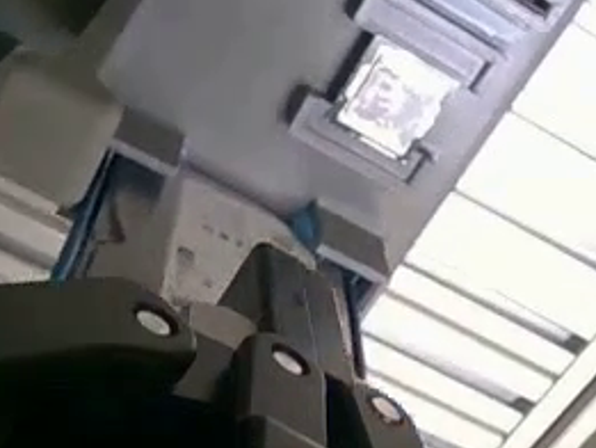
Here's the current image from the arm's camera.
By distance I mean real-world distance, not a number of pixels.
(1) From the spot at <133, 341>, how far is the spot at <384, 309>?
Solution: 31.3 cm.
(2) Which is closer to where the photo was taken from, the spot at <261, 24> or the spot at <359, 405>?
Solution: The spot at <359, 405>.
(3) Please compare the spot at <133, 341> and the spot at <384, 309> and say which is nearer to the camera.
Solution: The spot at <133, 341>.
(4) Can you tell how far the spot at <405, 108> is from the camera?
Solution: 34.9 cm.
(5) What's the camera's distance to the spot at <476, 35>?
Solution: 34.4 cm.
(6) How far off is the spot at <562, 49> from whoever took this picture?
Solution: 36.2 cm.
